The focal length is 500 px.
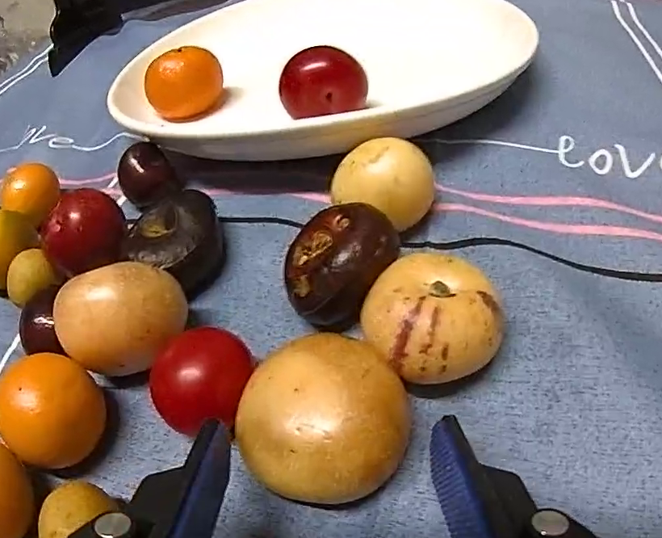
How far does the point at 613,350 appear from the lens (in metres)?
0.133

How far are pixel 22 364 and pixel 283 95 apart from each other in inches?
6.28

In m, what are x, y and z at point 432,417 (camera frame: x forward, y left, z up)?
(0.133, -0.028, -0.041)

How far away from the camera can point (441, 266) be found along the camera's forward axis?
139mm

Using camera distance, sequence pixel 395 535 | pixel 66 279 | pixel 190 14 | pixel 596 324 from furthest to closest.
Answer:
1. pixel 190 14
2. pixel 66 279
3. pixel 596 324
4. pixel 395 535

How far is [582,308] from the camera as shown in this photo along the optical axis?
0.480 feet

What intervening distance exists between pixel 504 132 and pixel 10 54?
160.3cm

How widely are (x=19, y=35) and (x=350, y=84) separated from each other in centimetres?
157.8

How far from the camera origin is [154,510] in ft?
0.259

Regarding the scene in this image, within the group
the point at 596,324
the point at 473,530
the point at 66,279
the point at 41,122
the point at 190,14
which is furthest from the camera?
the point at 190,14

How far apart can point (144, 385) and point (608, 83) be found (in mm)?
279

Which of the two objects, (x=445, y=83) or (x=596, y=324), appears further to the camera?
(x=445, y=83)

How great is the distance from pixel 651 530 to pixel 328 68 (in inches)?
8.30

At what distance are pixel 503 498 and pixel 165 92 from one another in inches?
10.00

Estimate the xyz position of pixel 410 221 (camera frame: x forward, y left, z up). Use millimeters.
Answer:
(180, -29, 17)

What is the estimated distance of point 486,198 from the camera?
19.3cm

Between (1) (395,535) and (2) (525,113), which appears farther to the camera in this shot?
(2) (525,113)

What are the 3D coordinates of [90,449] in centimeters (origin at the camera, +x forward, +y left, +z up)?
(13.4, 7.5, -5.5)

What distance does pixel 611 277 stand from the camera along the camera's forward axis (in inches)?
6.01

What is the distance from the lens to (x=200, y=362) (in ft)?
0.436

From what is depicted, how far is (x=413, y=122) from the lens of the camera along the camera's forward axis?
193 mm

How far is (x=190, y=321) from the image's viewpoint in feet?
0.583

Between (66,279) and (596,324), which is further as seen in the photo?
(66,279)
